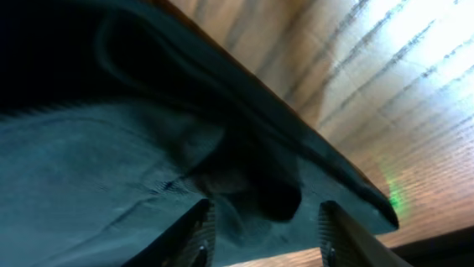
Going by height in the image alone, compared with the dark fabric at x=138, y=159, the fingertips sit lower.
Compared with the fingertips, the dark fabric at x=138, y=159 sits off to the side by 46 mm to the left.
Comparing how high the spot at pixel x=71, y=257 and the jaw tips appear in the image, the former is lower.
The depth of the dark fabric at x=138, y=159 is 98 mm.
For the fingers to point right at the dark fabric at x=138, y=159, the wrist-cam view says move up.
